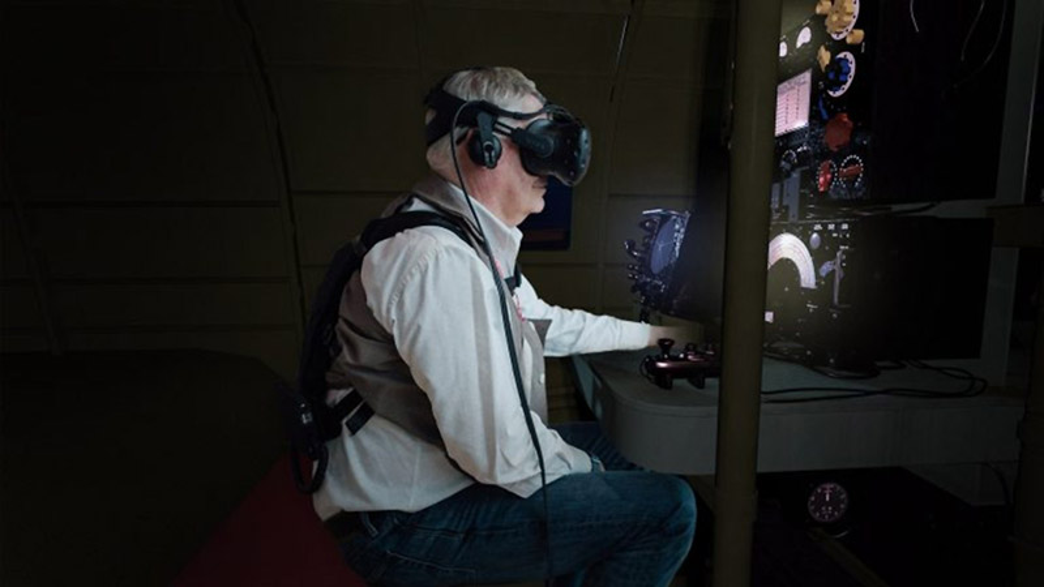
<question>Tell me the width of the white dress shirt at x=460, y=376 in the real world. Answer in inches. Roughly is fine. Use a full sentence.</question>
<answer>The real width of the white dress shirt at x=460, y=376 is roughly 20 in.</answer>
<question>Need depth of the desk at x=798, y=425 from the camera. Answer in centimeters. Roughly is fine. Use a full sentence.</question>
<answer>The desk at x=798, y=425 lies at roughly 127 cm from the camera.</answer>
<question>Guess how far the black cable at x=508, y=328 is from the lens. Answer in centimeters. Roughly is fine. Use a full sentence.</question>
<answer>The black cable at x=508, y=328 is at a depth of 115 cm.</answer>
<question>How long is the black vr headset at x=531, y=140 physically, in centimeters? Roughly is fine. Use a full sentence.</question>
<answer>Taking its longest dimension, the black vr headset at x=531, y=140 measures about 34 cm.</answer>
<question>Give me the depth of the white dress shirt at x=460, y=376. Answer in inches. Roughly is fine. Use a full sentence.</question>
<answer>The z-distance from the camera to the white dress shirt at x=460, y=376 is 43 in.</answer>
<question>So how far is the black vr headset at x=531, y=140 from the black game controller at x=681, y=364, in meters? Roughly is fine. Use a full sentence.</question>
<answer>Measured point to point, the black vr headset at x=531, y=140 and the black game controller at x=681, y=364 are 0.55 m apart.</answer>
